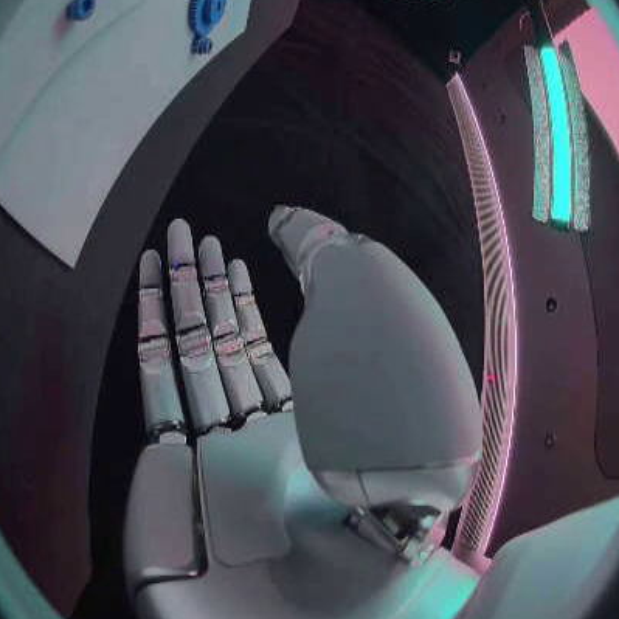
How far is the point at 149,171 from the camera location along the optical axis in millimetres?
190

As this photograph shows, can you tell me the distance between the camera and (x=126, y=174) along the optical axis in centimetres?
14.7

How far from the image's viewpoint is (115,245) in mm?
174

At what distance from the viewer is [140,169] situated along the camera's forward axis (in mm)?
169

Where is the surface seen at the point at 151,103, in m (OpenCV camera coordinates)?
(-0.160, -0.164, 0.132)

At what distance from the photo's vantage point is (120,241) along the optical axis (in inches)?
7.15

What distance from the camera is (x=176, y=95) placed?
0.165 metres

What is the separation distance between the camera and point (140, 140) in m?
0.145

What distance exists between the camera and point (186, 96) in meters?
0.188

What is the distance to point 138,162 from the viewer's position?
159 mm
